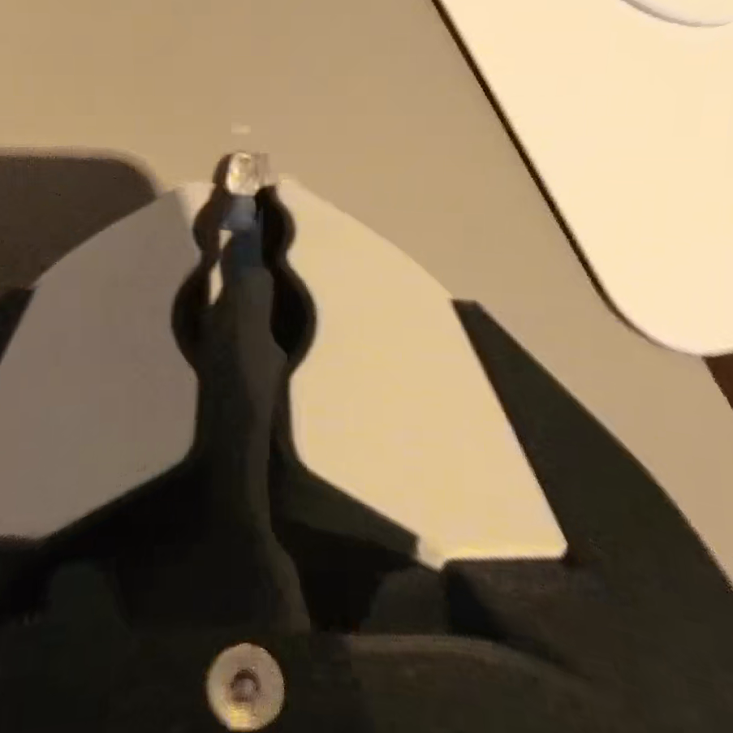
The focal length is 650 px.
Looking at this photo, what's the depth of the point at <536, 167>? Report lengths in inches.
7 in

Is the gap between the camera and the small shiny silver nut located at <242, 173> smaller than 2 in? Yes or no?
No

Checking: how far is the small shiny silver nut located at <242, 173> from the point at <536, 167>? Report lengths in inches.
3 in

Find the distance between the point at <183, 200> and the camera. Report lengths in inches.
4 in

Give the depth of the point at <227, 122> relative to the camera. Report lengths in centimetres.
14 cm

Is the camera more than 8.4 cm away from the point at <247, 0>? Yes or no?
Yes

